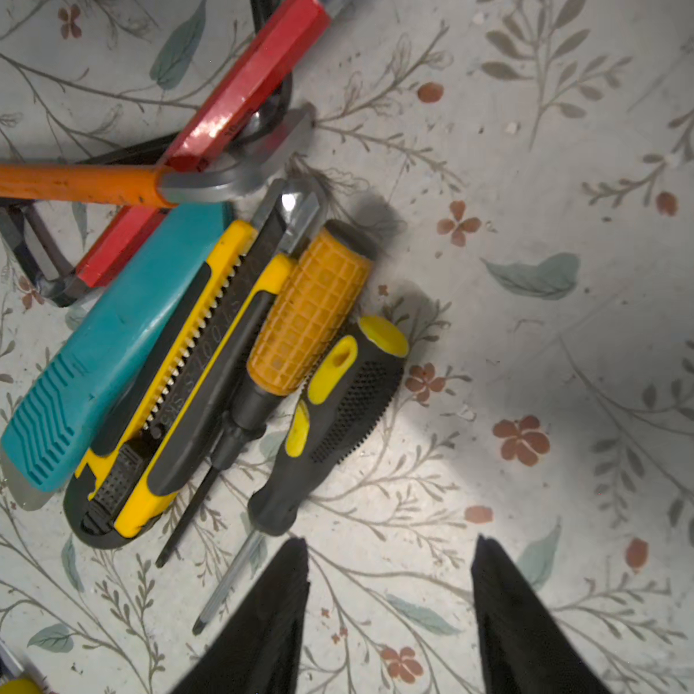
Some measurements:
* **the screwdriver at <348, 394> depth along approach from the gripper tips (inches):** 1.4
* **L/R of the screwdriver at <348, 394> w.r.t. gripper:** left
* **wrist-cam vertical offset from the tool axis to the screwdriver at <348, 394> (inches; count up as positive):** +0.9
